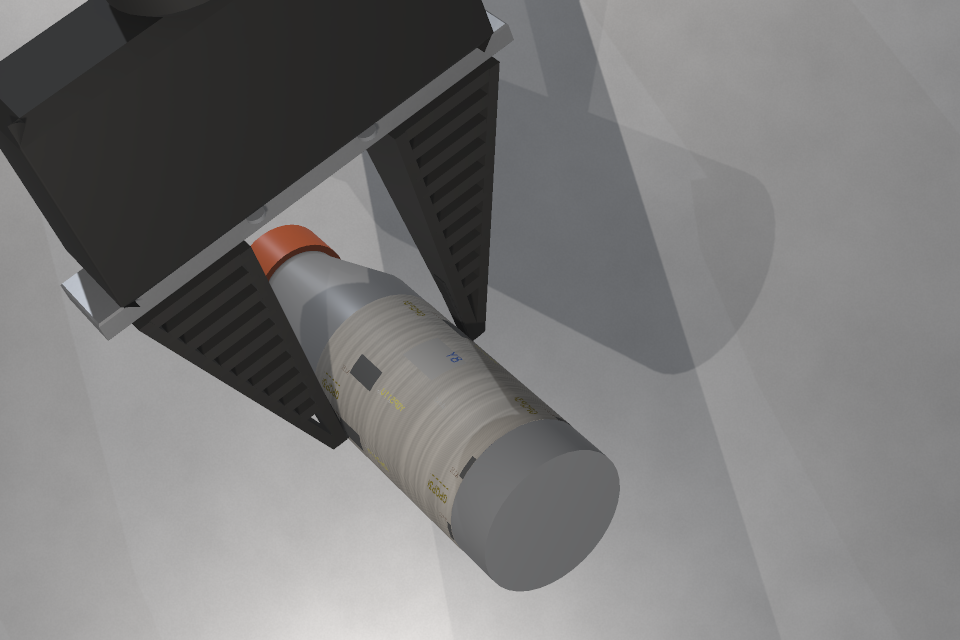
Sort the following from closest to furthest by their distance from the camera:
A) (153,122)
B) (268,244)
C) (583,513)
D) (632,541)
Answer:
(153,122) → (583,513) → (268,244) → (632,541)

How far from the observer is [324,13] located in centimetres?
45.9

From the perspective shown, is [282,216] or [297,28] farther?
[282,216]

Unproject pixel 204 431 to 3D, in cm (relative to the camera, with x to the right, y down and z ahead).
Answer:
(-10.5, 4.3, 77.2)

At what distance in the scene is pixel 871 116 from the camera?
788 millimetres

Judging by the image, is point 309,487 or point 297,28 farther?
point 309,487

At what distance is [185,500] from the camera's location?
76.8cm

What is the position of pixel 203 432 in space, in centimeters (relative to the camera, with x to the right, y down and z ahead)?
(-10.6, 4.3, 77.2)

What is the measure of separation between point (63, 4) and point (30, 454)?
0.584ft

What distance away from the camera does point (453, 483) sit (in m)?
0.510

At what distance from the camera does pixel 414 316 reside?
54.9cm

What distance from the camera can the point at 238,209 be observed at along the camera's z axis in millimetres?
473

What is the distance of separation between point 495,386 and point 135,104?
13.2 cm

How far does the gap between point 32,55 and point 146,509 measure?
0.350 metres

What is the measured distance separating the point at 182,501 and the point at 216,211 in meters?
0.318

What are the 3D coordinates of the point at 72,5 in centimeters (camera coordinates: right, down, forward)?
(-16.1, -12.4, 79.7)

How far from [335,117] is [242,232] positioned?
36mm

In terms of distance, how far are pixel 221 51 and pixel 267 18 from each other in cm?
1.3

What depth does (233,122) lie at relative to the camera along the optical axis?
45.9 centimetres

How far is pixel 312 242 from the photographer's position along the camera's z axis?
0.590 m

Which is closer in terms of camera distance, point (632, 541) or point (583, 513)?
point (583, 513)

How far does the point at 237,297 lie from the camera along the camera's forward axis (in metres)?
0.494

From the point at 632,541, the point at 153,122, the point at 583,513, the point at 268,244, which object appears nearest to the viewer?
the point at 153,122
